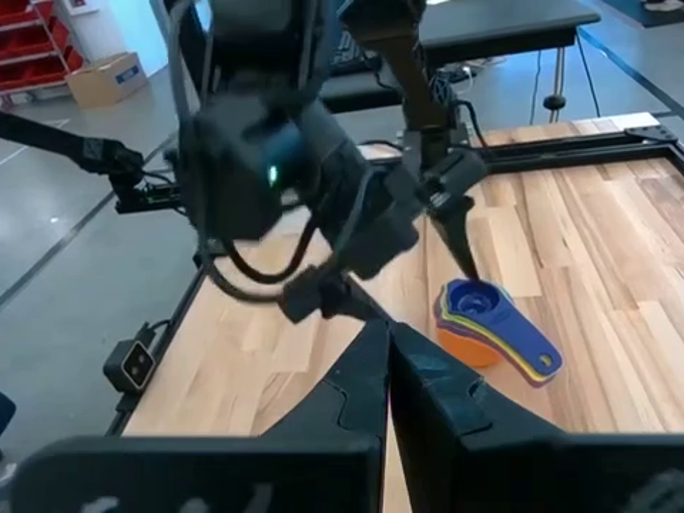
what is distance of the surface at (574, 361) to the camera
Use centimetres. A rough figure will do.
47 cm.
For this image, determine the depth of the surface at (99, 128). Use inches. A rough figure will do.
172 in.
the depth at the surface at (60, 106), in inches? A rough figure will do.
207 in.
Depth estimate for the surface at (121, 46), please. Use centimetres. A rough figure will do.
525 cm.
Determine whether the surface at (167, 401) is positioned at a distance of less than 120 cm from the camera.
Yep.
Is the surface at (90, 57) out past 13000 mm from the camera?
Nope.
